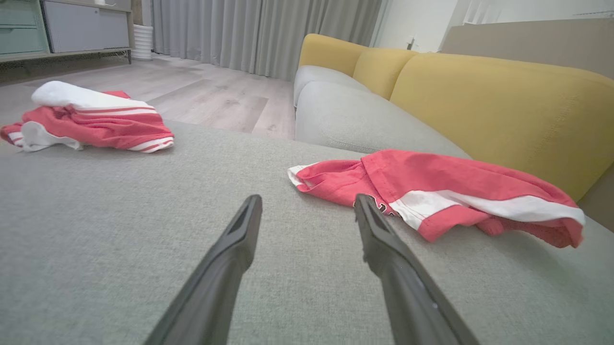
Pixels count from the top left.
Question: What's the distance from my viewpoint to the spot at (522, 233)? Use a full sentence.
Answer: The spot at (522, 233) is at a depth of 0.316 m.

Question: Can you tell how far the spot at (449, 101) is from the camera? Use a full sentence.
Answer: The depth at the spot at (449, 101) is 1.011 m.

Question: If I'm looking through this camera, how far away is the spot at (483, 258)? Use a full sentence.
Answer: The z-distance from the camera to the spot at (483, 258) is 0.255 m.

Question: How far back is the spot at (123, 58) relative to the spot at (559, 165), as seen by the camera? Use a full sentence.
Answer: The depth of the spot at (123, 58) minus the depth of the spot at (559, 165) comes out to 1.905 m.

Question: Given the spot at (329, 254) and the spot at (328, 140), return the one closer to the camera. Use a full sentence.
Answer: Out of the spot at (329, 254) and the spot at (328, 140), closest to the camera is the spot at (329, 254).

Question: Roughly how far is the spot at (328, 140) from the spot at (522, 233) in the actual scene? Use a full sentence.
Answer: The spot at (522, 233) lies at a distance from the spot at (328, 140) of about 0.462 m.

